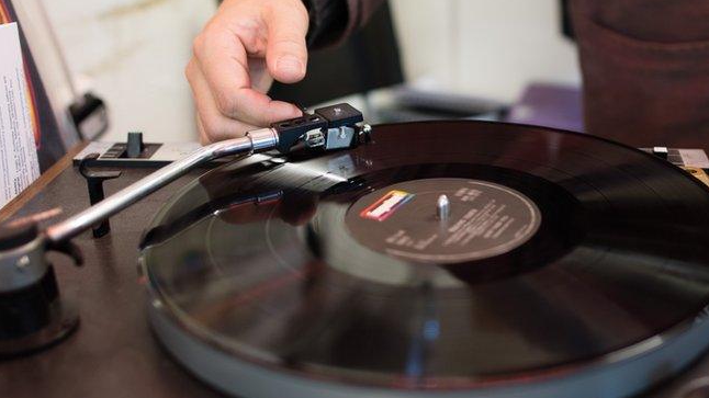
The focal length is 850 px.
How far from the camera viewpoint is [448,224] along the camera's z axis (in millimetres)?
706

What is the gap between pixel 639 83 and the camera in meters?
1.28

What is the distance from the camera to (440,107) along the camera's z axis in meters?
2.10

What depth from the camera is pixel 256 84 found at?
104 cm

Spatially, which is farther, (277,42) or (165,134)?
(165,134)

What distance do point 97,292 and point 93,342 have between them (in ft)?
0.24

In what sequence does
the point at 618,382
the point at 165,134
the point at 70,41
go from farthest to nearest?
the point at 165,134
the point at 70,41
the point at 618,382

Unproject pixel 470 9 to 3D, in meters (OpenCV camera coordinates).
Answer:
(0.30, -0.49, 2.22)

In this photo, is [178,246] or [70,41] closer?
[178,246]

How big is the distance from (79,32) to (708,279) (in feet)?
3.84

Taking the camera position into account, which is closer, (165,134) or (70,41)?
(70,41)

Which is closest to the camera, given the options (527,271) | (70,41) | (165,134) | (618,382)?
(618,382)

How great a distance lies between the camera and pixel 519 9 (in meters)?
2.18

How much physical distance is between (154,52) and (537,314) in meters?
1.28

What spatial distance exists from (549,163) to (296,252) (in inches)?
11.3

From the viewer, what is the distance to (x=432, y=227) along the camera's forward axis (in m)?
0.70

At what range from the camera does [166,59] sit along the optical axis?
1.70 m

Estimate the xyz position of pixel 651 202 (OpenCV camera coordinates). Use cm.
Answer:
(25, 0, 71)

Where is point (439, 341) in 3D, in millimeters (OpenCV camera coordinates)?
(53, 88, 522)

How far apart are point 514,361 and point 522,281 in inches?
4.0

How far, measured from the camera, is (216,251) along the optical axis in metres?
0.66

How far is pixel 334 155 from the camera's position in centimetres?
85

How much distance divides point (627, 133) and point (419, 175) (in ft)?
2.07
